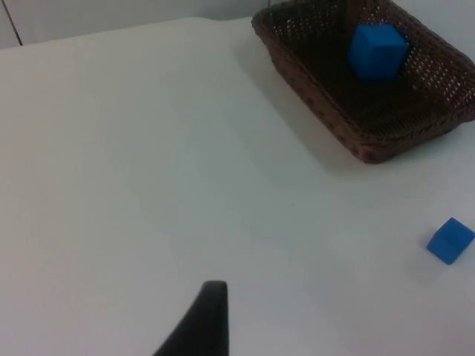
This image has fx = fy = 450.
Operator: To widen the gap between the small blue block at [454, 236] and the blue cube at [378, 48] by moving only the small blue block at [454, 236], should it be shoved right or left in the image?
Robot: right
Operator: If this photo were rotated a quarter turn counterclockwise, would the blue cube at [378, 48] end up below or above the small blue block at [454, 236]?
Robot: below
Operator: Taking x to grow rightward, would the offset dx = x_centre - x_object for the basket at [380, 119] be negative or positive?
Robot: negative
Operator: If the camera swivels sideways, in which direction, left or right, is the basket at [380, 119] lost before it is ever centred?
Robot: left
